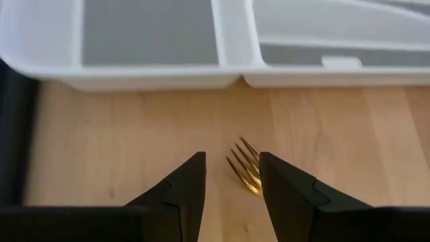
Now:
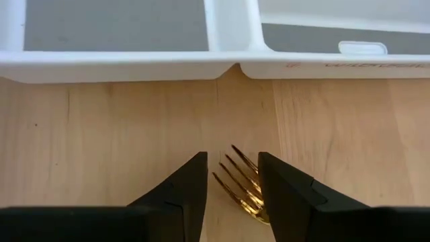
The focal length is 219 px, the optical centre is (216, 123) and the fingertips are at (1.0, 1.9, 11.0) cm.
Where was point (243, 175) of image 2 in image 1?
[247, 160]
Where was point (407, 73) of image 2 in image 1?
[377, 81]
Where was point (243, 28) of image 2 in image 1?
[246, 48]
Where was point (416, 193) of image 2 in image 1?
[391, 182]
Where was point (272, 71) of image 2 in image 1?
[269, 81]
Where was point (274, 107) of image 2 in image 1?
[271, 111]
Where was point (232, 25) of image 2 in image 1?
[237, 45]
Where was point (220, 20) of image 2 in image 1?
[227, 41]
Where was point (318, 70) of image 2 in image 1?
[306, 80]
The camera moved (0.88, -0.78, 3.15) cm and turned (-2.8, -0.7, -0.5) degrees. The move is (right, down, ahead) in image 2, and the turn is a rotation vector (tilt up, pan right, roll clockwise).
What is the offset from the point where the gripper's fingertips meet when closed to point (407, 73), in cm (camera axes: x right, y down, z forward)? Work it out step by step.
Match in image 1: (377, 81)
Lens distortion: small
Corrected for the turn = (377, 81) rotated by (2.8, 0.7, 0.5) degrees = (383, 71)
Shift in x = 383 - 407 = -24 px
Pixels from centre = 383 - 216 = 167 px
Depth = (focal length * move right - pixels from centre * move ahead) / shift = (219 * 0.88 - 167 * 3.15) / (-24) = (192.72 - 526.05) / (-24) = -333.33 / (-24) = 13.9 cm
Right of the camera ~ 12.3 cm
Down from the camera ~ -3.2 cm
Offset = (right, down, depth) - fingertips = (12.3, -3.2, 13.9) - (1.0, 1.9, 11.0) = (11.3, -5.1, 2.9) cm
Is that point where the fingertips would close? no
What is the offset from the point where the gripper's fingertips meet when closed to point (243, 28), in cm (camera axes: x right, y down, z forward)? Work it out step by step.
Match in image 1: (246, 48)
Lens distortion: small
Corrected for the turn = (246, 48) rotated by (2.8, 0.7, 0.5) degrees = (250, 36)
Shift in y = 36 - 28 = 8 px, too small to triangulate
Estimated depth ~ 9.1 cm
Right of the camera = (x - centre x) * depth / focal length = (243 - 216) * 9.1 / 219 = 1.1 cm
Down from the camera = (y - centre y) * depth / focal length = (28 - 123) * 9.1 / 219 = -3.9 cm
Offset = (right, down, depth) - fingertips = (1.1, -3.9, 9.1) - (1.0, 1.9, 11.0) = (0.1, -5.8, -1.9) cm
Is that point where the fingertips would close? no
